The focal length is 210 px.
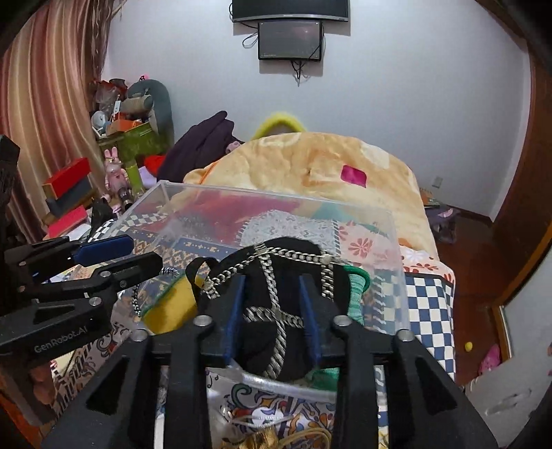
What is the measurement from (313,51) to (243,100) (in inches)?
23.89

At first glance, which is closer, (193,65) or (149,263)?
(149,263)

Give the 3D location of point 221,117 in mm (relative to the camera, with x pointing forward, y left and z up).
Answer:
(870, 222, 510)

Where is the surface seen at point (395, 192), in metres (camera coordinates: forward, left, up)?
(0.579, -0.393, 0.114)

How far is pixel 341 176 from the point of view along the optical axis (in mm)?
606

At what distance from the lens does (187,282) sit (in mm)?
165

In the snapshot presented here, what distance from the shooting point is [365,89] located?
1065mm

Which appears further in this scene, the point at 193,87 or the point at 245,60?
the point at 193,87

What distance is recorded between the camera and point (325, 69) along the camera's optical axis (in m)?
1.04

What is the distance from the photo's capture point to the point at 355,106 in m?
1.16

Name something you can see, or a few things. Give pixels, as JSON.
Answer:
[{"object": "clear bin", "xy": [396, 262]}]

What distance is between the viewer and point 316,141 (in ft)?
2.22

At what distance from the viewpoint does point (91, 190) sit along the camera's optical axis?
834 mm

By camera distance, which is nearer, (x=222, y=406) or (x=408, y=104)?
(x=222, y=406)

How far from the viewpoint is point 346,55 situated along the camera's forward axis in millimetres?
941

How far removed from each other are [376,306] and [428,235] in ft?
1.40

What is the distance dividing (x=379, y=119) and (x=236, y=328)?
153.5 centimetres

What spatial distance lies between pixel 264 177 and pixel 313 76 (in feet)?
3.22
